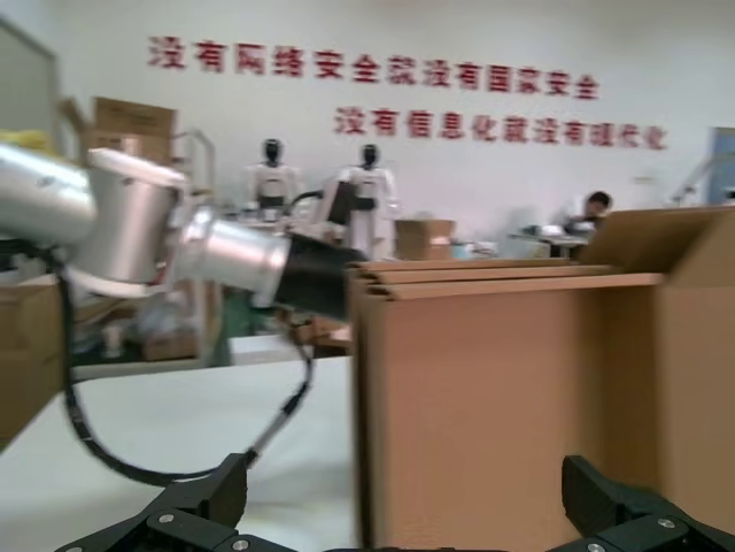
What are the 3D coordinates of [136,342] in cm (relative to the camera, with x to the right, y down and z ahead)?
(-93.3, 25.3, 178.4)

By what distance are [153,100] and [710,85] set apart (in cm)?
599.0

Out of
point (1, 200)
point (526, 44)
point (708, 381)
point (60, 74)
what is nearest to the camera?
point (708, 381)

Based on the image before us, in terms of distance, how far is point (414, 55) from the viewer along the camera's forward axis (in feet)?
14.602

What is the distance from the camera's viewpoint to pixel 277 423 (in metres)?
0.472

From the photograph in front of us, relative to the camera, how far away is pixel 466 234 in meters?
4.818

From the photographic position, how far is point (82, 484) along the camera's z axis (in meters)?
0.474

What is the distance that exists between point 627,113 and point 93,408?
5788 millimetres

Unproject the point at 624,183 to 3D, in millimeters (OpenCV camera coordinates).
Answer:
(2899, -1087, 5092)

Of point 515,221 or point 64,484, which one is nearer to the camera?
point 64,484

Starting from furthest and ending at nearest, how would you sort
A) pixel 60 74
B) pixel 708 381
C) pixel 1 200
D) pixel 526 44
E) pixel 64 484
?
pixel 526 44, pixel 60 74, pixel 64 484, pixel 1 200, pixel 708 381

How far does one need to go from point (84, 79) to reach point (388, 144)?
9.224 ft

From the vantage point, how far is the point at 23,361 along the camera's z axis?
1309 millimetres

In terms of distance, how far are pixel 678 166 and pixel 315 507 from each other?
20.270ft

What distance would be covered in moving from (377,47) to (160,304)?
364.9 cm

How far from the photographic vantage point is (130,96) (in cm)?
403.0

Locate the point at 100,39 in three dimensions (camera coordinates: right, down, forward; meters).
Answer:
(-2.368, -2.100, 3.908)

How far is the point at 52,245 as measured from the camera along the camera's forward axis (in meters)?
0.374

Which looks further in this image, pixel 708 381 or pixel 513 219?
pixel 513 219

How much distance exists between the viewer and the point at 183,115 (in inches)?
163.13

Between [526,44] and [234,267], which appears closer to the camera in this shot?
[234,267]

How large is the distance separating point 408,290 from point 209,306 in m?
1.727

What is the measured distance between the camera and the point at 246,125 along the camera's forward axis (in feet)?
13.971
